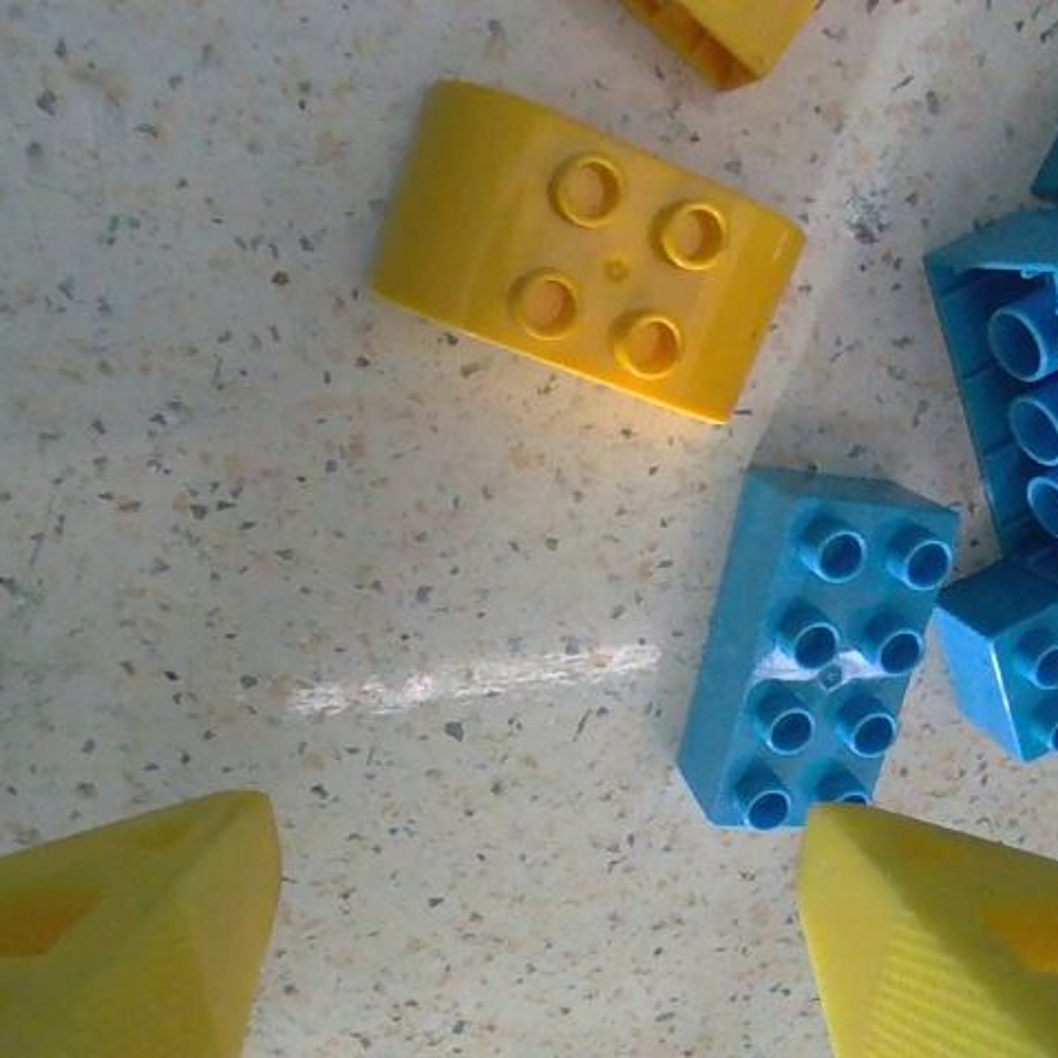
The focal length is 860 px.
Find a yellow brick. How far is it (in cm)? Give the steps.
Position in the image: (582, 244)
Opposite edges: (400, 178), (767, 324)
Apparent size = √((767 − 400)² + (324 − 178)²) = 395 px
True size ≈ 5.9 cm
Depth = focal length × true size / apparent size = 860 × 5.9 / 395 = 12.8 cm
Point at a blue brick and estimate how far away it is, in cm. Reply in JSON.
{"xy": [813, 652], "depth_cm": 14.4}
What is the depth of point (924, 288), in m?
0.150
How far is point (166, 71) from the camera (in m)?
0.120
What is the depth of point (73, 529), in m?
0.139
